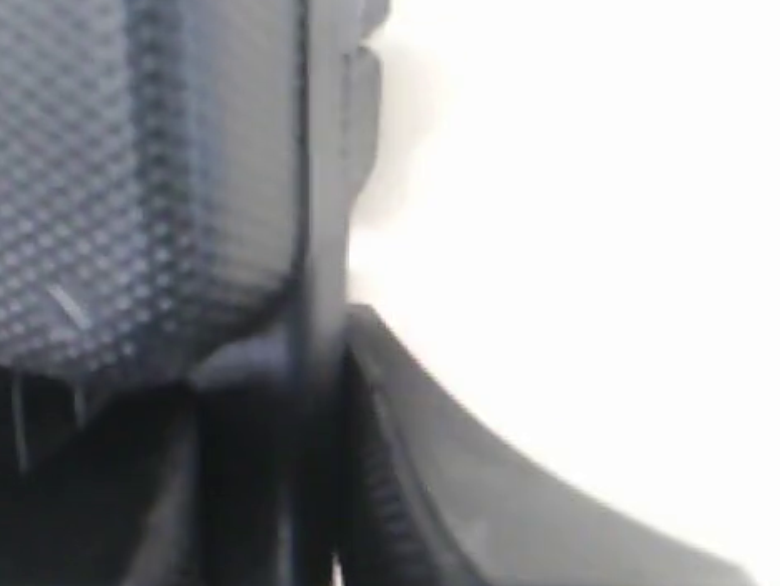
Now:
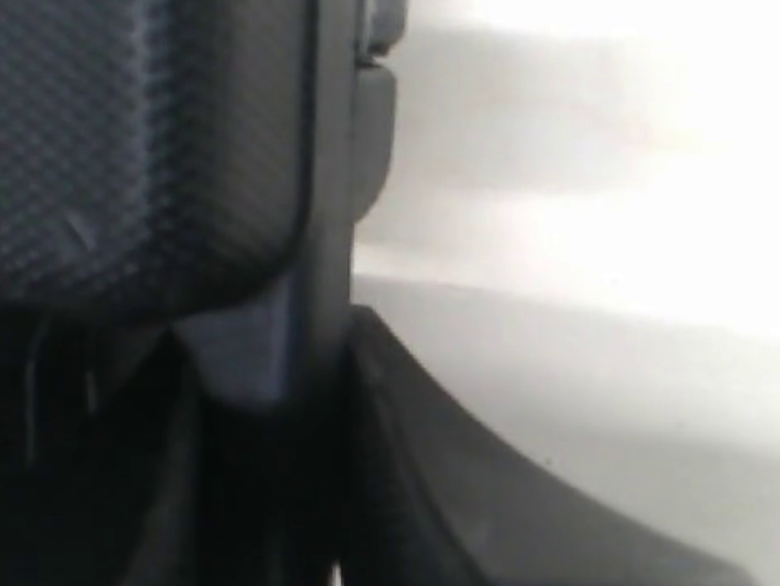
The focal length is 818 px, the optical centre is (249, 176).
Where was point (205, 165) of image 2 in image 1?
moved
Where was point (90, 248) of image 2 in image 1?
moved
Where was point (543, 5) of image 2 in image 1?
out of view
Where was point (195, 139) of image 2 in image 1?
moved
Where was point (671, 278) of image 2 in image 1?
out of view
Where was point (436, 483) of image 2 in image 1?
on the gripper
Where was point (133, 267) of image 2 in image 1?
moved
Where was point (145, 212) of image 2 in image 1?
moved
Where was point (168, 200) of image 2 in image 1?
moved
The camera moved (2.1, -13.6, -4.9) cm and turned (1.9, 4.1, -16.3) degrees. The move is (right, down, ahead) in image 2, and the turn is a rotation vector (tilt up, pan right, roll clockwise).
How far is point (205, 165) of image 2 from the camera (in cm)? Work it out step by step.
In image 1: it moved, so can't triangulate
Estimated depth ≈ 7.4 cm
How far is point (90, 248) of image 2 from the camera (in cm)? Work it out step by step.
In image 1: it moved, so can't triangulate
Estimated depth ≈ 7.6 cm
